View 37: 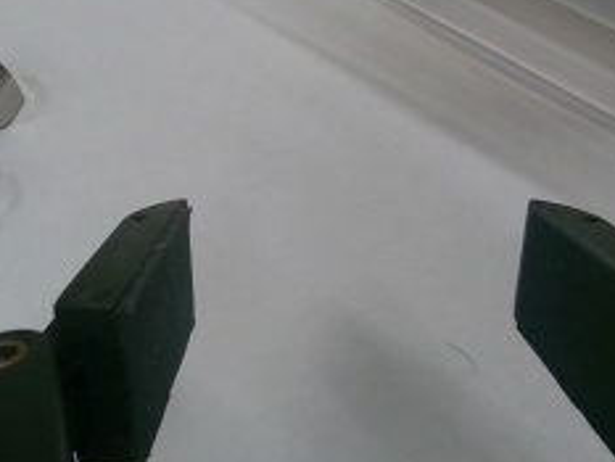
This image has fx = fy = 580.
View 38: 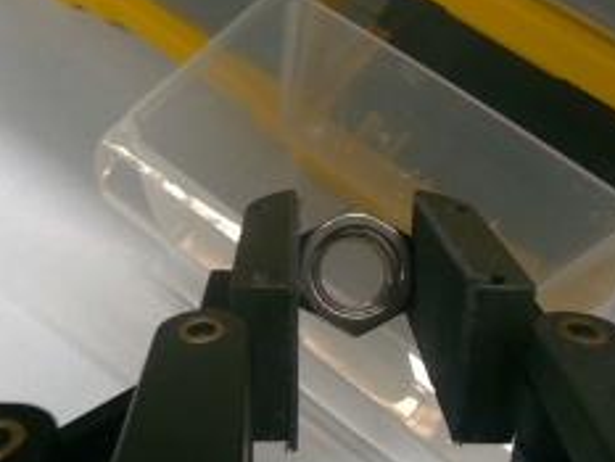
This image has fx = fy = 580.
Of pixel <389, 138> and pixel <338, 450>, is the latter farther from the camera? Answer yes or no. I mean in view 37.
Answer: no
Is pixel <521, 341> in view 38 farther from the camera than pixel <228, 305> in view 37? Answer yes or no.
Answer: no
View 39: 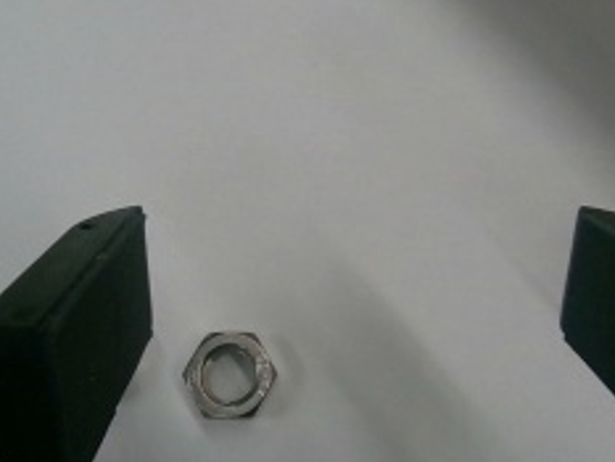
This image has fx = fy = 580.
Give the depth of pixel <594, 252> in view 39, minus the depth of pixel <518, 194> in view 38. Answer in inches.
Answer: -3.2 in
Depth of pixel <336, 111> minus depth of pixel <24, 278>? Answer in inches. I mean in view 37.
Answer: 1.0 in
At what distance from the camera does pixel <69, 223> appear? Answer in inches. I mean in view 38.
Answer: 9.1 in
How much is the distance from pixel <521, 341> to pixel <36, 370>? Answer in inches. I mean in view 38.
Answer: 7.3 in
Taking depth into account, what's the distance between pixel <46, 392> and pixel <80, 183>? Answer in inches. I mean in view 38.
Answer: 3.4 in
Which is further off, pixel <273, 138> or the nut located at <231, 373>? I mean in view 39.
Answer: pixel <273, 138>
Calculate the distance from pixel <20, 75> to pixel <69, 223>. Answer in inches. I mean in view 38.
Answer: 3.2 in
